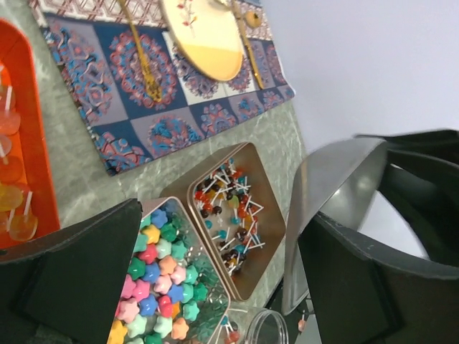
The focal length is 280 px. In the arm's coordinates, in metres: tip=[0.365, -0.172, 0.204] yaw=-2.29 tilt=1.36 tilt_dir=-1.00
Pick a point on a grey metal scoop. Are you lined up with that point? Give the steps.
Grey metal scoop: pixel (337, 180)
Spot straight below the gripper: (62, 233)
Gap right in the picture ≈ 0.028 m
Gap up in the picture ≈ 0.011 m
Picture right, in the arm's axes = (cos(yaw), sin(yaw)) = (cos(-2.29), sin(-2.29)) = (-0.659, -0.752)
Picture up, in the arm's axes = (-sin(yaw), cos(yaw)) = (0.752, -0.659)
Move = gap right × picture right + gap up × picture up = 0.028 × (-0.659, -0.752) + 0.011 × (0.752, -0.659) = (-0.010, -0.028) m
New position = tip + move = (0.365, -0.172) + (-0.010, -0.028) = (0.355, -0.200) m
Length of the move = √((-0.010)² + (-0.028)²) = 0.030 m
Lined up (within 0.02 m)? 0.030 ≥ 0.02, so no
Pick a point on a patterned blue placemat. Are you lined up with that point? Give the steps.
Patterned blue placemat: pixel (134, 130)
Spot straight below the gripper: (62, 233)
Gap right in the picture ≈ 0.057 m
Gap up in the picture ≈ 0.132 m
Picture right, in the arm's axes = (cos(yaw), sin(yaw)) = (cos(-2.29), sin(-2.29)) = (-0.659, -0.752)
Picture up, in the arm's axes = (-sin(yaw), cos(yaw)) = (0.752, -0.659)
Move = gap right × picture right + gap up × picture up = 0.057 × (-0.659, -0.752) + 0.132 × (0.752, -0.659) = (0.062, -0.130) m
New position = tip + move = (0.365, -0.172) + (0.062, -0.130) = (0.427, -0.302) m
Length of the move = √(0.062² + (-0.130)²) = 0.144 m
Lined up (within 0.02 m)? 0.144 ≥ 0.02, so no
